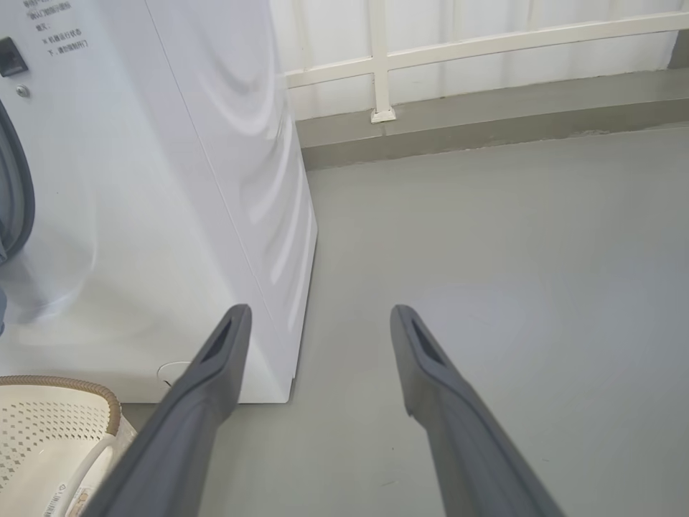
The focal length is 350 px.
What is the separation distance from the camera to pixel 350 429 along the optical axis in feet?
1.440

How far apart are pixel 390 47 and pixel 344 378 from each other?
0.833 m

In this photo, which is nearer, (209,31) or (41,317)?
(209,31)

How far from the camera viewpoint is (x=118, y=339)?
1.221 feet

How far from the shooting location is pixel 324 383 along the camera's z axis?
49.1 centimetres

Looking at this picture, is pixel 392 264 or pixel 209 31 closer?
pixel 209 31

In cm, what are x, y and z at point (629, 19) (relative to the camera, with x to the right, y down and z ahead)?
(67.9, -56.9, 86.2)

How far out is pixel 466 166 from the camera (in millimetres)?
864

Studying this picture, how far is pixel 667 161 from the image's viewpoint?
759 millimetres

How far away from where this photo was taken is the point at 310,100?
40.14 inches

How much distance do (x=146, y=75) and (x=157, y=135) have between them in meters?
0.037

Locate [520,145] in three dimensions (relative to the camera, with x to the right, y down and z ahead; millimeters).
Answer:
(426, -275, 896)

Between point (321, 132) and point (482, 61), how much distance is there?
18.75 inches

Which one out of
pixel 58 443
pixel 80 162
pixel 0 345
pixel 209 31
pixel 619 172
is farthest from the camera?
pixel 619 172

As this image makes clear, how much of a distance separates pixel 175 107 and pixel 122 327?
0.247m

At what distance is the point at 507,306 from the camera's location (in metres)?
0.549

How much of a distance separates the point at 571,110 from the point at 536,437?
0.796m

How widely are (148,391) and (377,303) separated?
366 millimetres

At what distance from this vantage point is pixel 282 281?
0.463 m

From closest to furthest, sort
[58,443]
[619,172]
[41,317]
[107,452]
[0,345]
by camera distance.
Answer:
[107,452], [41,317], [0,345], [58,443], [619,172]

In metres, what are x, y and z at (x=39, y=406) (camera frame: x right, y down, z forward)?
(-0.408, 0.199, 0.422)

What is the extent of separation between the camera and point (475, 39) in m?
0.882

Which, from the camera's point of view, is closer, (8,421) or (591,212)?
(8,421)
